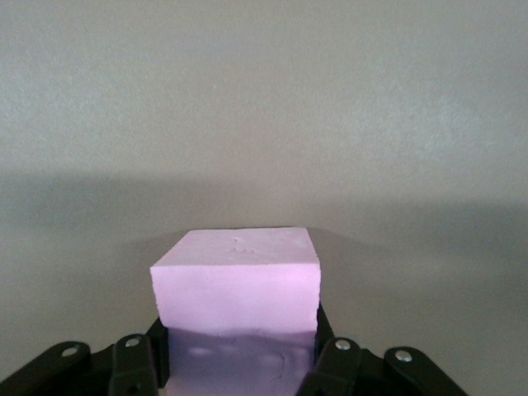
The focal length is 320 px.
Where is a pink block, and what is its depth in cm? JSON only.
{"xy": [237, 290], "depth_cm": 11.4}
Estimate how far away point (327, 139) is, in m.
0.17
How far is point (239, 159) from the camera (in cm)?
17.4
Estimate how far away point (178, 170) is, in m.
0.17
